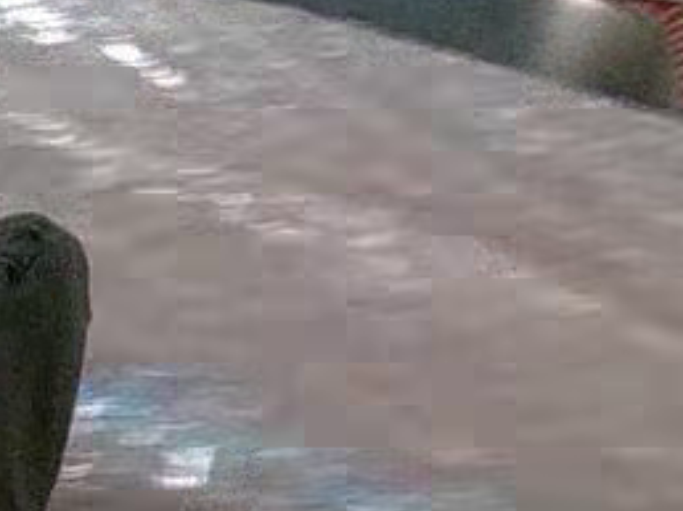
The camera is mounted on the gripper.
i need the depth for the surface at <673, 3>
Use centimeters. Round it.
60cm
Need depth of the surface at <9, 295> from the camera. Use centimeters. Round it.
8cm
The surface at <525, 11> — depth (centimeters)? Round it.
64cm
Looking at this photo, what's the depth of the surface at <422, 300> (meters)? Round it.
0.22m
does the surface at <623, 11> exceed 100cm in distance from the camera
no
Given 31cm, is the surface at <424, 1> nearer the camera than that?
no
